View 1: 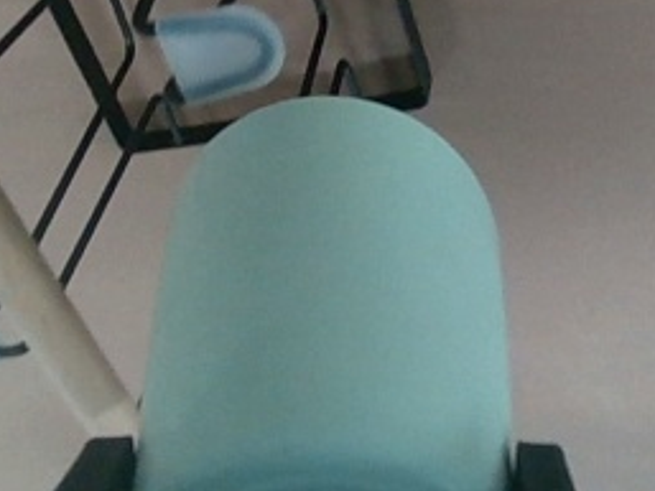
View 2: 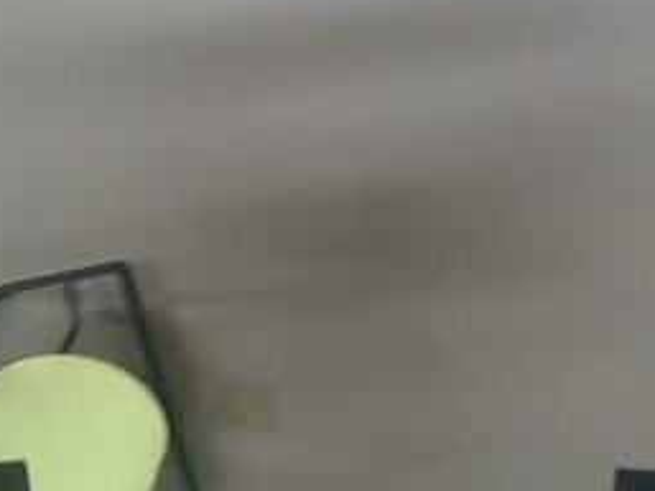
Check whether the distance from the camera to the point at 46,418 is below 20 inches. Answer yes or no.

Yes.

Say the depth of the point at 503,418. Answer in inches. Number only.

18.0

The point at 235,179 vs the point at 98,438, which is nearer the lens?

point at 98,438

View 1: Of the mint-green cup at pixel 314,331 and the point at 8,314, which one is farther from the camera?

point at 8,314

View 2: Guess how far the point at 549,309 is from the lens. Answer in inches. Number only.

17.2

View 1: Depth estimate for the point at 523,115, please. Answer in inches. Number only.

15.0

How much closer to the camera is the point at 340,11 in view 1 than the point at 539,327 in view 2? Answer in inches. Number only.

3.1

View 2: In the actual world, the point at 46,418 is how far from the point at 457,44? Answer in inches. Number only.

8.4

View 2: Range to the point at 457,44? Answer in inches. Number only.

15.9

